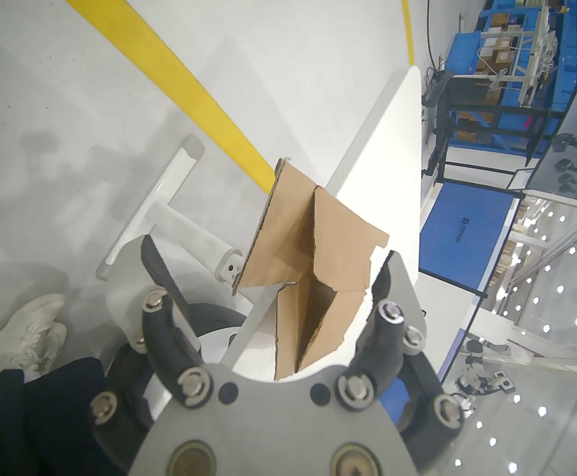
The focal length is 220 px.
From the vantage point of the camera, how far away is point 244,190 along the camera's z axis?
0.87 m

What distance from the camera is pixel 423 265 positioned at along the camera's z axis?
3.15 m

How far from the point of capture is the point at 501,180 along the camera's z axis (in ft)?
9.11

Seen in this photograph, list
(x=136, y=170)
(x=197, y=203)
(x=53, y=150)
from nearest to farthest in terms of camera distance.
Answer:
(x=53, y=150) → (x=136, y=170) → (x=197, y=203)

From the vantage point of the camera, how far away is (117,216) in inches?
22.95

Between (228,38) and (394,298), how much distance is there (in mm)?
859

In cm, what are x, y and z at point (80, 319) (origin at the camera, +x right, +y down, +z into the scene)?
(-55.4, 22.1, 57.9)

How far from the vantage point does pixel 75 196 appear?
504 mm

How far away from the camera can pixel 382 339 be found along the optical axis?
7.4cm

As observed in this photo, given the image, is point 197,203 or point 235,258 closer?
point 235,258

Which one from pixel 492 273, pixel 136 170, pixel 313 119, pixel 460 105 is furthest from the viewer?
pixel 492 273

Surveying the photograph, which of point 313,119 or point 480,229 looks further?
point 480,229

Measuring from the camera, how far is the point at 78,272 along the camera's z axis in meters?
0.55

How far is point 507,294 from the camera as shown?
330.4 cm

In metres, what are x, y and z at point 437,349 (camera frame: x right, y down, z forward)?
(2.085, 1.379, 2.655)

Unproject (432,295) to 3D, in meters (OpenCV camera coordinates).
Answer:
(2.191, 0.754, 2.923)

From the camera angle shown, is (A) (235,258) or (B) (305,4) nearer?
(A) (235,258)

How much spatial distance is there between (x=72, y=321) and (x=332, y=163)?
1.31 metres

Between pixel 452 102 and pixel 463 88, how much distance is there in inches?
8.29

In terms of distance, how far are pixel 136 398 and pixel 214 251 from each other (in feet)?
1.09

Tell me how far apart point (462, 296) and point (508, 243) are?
4.067 ft

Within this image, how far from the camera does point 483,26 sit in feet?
8.13

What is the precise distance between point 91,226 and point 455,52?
10.934ft
